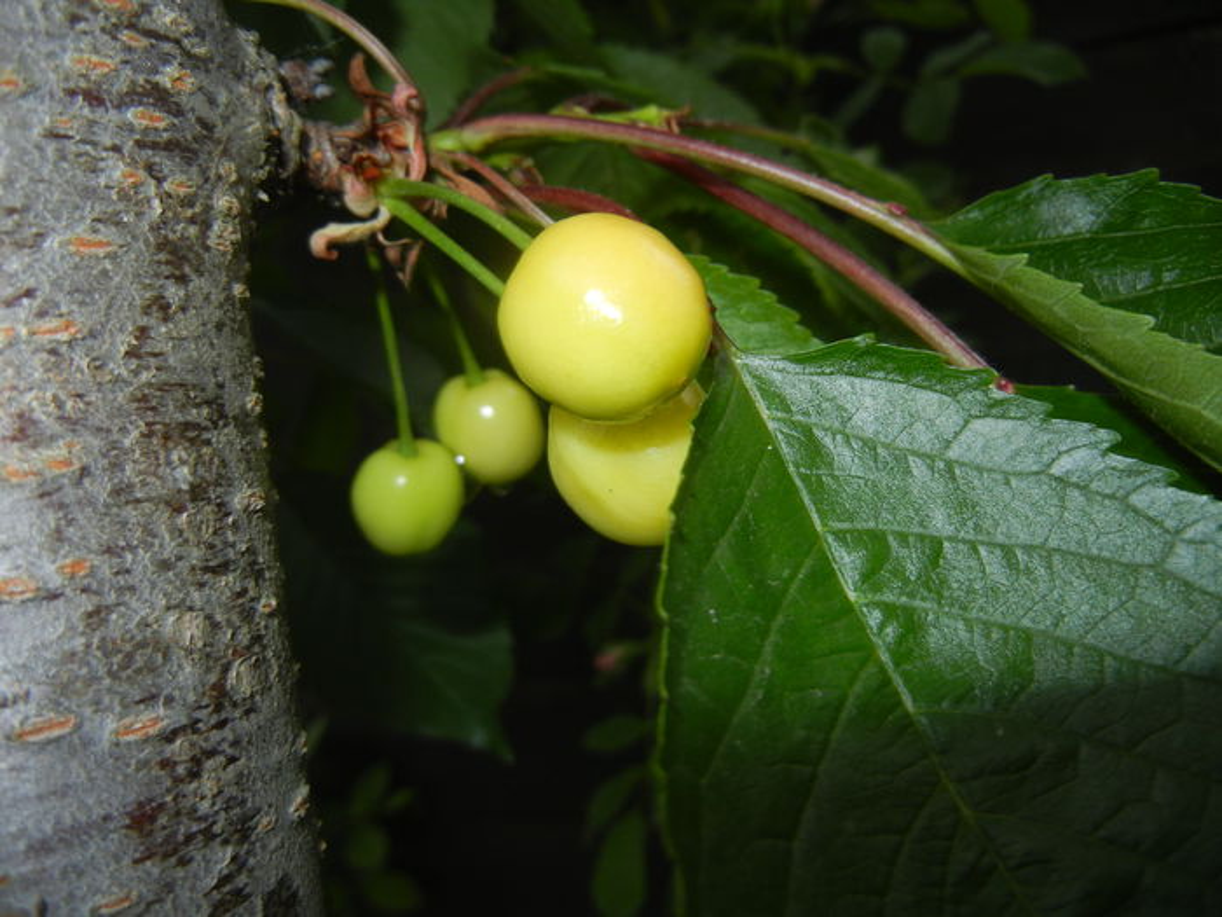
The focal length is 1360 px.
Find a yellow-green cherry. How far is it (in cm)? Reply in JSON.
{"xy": [604, 317], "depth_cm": 11.1}
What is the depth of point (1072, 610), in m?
0.107
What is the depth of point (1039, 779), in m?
0.105
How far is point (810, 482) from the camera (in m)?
0.114
